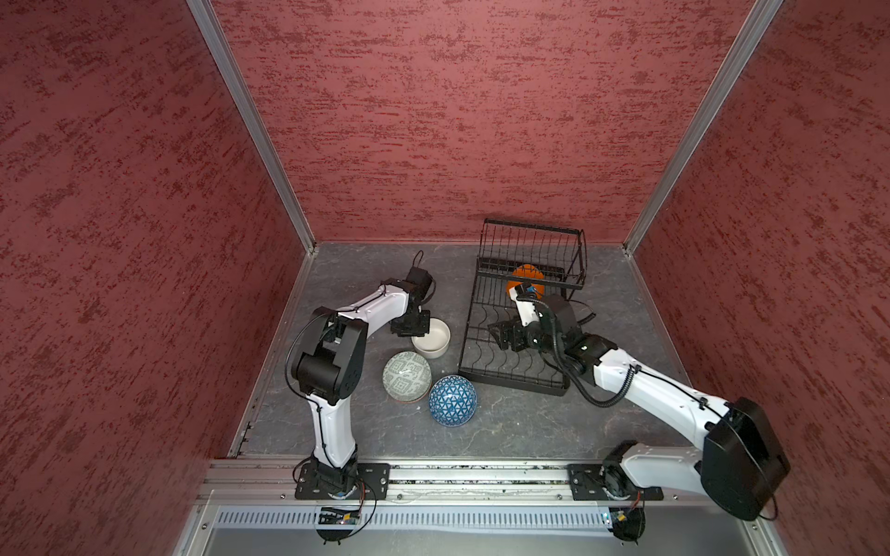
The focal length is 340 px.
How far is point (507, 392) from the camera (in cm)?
89.0
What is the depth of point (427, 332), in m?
0.878
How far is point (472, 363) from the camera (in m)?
0.923
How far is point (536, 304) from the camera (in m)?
0.663
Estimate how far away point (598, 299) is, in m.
1.094
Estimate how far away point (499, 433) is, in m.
0.823
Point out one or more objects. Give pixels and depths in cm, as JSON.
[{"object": "green patterned ceramic bowl", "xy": [408, 376], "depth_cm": 87.0}, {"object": "blue patterned ceramic bowl", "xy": [453, 400], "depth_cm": 84.5}]
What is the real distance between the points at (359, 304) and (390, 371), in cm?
31.2
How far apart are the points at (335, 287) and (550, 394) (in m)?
0.741
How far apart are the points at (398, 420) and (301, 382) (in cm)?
38.2
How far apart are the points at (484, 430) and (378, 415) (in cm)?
27.0
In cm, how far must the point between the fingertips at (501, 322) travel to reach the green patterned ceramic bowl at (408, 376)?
28.0
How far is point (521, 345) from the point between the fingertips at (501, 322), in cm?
10.5
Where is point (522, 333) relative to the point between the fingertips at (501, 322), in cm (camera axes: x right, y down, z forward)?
3.2, 0.9, -10.0
